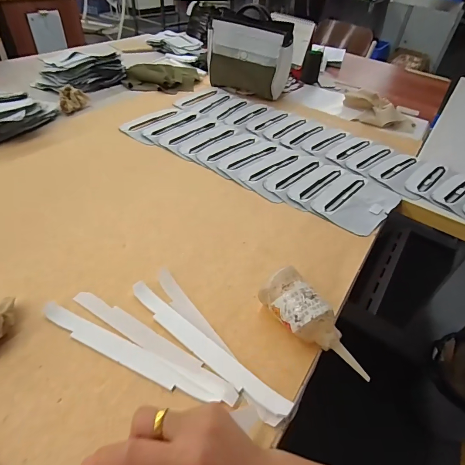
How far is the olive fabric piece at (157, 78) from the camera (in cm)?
101.4
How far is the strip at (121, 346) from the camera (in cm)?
38.8
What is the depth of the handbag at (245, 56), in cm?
98.7
